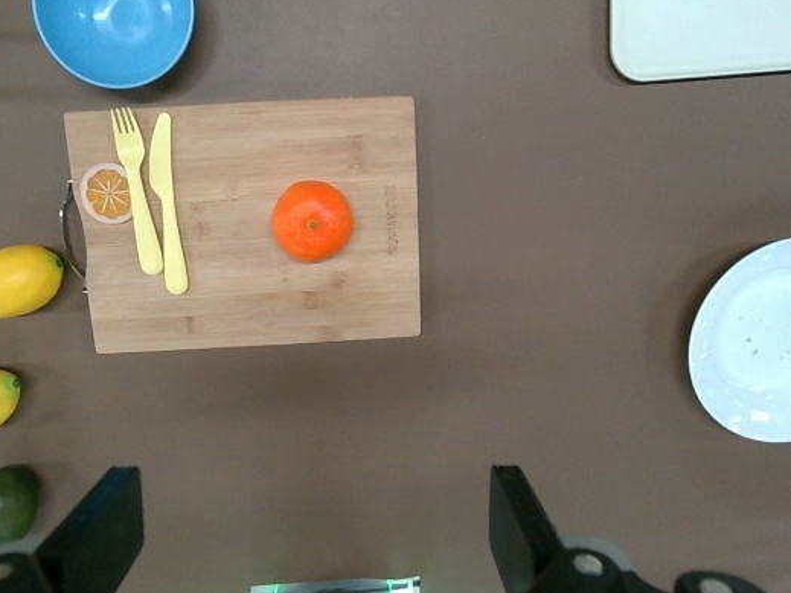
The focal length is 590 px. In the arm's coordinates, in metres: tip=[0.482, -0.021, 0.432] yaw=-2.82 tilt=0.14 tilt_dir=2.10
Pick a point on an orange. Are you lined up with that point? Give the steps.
Orange: pixel (313, 220)
Where the gripper would land: (331, 234)
Offset right in the image ~ -0.016 m
Offset up in the image ~ 0.014 m
Image right, in the arm's axes = (cos(yaw), sin(yaw)) = (cos(-2.82), sin(-2.82)) = (-0.949, -0.316)
Image up, in the arm's axes = (-sin(yaw), cos(yaw)) = (0.316, -0.949)
Move = offset right * image right + offset up * image up = -0.016 * (-0.949, -0.316) + 0.014 * (0.316, -0.949) = (0.020, -0.008) m
Target = tip + move = (0.482, -0.021) + (0.020, -0.008) = (0.502, -0.029) m
Distance to move = sqrt(0.020**2 + (-0.008)**2) = 0.022 m
Lined up (within 0.02 m)? 0.022 >= 0.02, so no
